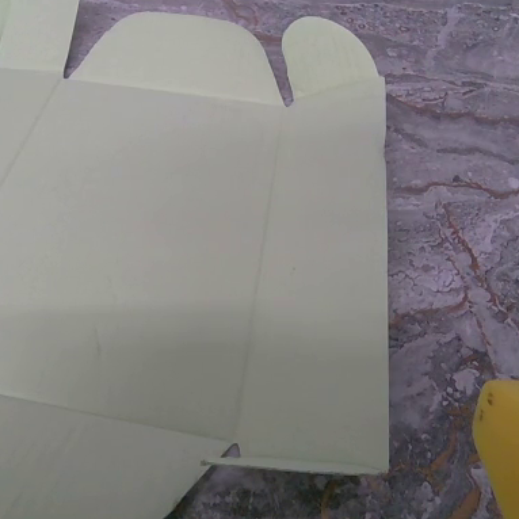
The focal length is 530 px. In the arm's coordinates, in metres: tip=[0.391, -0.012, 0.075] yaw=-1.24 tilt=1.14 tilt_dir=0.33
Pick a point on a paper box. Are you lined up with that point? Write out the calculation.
Paper box: at (87, 251)
Going straight down, the gripper lands at: (218, 489)
Error right in the picture ~ -0.045 m
Error up in the picture ~ 0.076 m
Picture right, in the arm's axes = (cos(yaw), sin(yaw)) = (cos(-1.24), sin(-1.24)) = (0.325, -0.946)
Picture up, in the arm's axes = (-sin(yaw), cos(yaw)) = (0.946, 0.325)
Move = error right * picture right + error up * picture up = -0.045 * (0.325, -0.946) + 0.076 * (0.946, 0.325) = (0.057, 0.067) m
Goal = tip + move = (0.391, -0.012) + (0.057, 0.067) = (0.448, 0.055) m
Distance to move = sqrt(0.057**2 + 0.067**2) = 0.088 m
Lined up (within 0.02 m)? 0.088 >= 0.02, so no
